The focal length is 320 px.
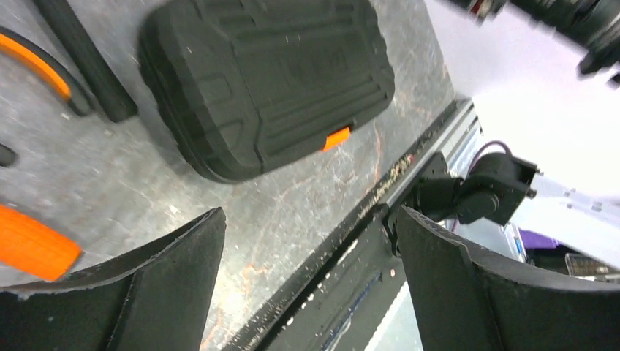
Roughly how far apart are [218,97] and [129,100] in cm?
6.9

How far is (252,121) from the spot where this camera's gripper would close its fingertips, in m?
0.111

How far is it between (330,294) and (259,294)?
0.093m

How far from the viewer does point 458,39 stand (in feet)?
1.974

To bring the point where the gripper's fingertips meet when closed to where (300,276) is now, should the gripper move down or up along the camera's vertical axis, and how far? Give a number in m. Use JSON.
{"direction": "down", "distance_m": 0.087}

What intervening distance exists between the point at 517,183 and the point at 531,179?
25 mm

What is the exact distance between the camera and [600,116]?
551 mm

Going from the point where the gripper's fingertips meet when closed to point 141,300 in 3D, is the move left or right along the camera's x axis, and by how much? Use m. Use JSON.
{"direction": "left", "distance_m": 0.040}

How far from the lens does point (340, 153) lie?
0.389 meters

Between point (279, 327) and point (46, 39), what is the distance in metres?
0.298

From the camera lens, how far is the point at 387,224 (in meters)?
0.429

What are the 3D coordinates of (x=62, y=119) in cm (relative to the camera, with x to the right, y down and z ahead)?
(-17.0, -3.9, 21.1)

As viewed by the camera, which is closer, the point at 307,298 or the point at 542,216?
the point at 307,298

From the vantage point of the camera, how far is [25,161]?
197 mm

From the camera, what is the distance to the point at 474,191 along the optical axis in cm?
38.9

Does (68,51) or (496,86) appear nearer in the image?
(68,51)

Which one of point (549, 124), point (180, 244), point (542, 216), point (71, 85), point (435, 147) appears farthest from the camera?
point (549, 124)

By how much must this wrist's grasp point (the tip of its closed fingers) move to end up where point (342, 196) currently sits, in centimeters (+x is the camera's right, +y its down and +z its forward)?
(3.5, 0.5, 23.7)

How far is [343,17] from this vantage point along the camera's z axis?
310mm

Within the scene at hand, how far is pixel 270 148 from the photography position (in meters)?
0.240

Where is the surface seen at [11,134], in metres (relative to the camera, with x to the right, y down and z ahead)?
(-0.188, -0.027, 0.194)

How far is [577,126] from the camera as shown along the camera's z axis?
0.580 m

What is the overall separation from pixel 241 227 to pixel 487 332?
24.6cm

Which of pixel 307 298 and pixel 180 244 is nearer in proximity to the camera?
pixel 180 244

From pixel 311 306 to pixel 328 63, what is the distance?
248mm

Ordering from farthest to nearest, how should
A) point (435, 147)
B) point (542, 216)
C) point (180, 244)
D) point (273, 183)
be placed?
point (435, 147)
point (542, 216)
point (273, 183)
point (180, 244)

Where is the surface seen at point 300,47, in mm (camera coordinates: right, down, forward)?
(-12, -112, 271)
